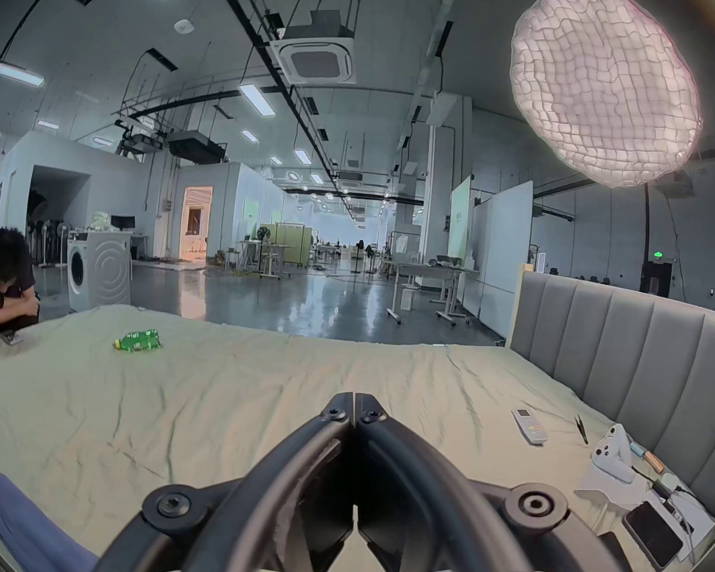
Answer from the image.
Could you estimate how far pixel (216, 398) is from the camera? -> 0.514 m
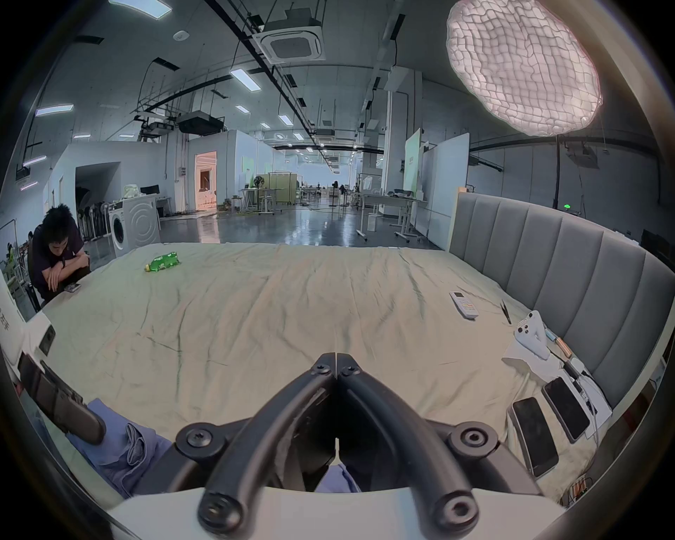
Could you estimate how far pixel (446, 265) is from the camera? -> 0.819 m
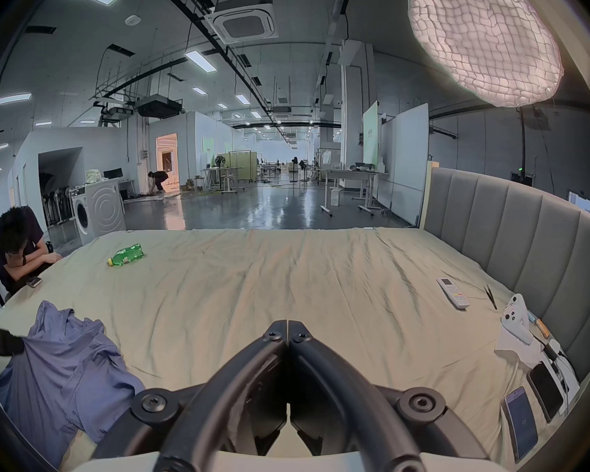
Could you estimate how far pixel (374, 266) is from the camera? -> 0.599 m
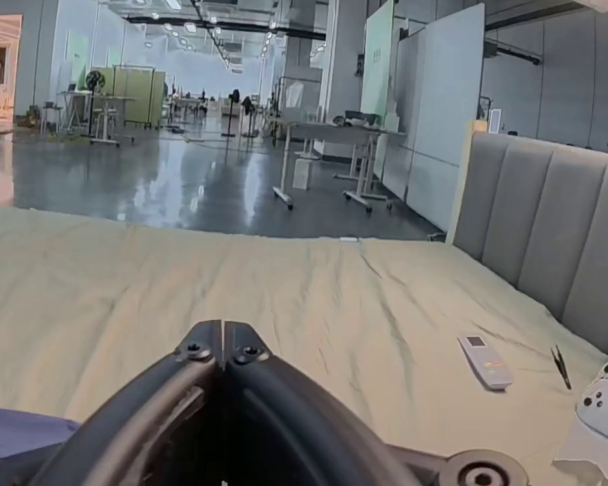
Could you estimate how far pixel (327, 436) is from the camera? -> 0.070 m
